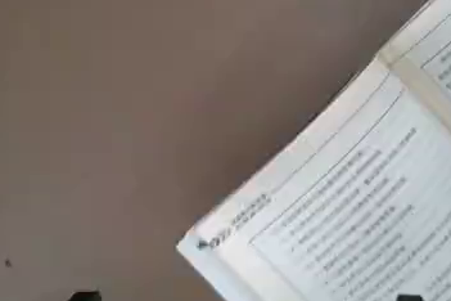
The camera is 29.6 centimeters above the table.
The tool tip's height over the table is 14.1 centimeters.
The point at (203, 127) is 0.0 centimeters above the table.
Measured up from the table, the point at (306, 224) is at 3.5 centimeters.
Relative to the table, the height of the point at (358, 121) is 3.7 centimeters.
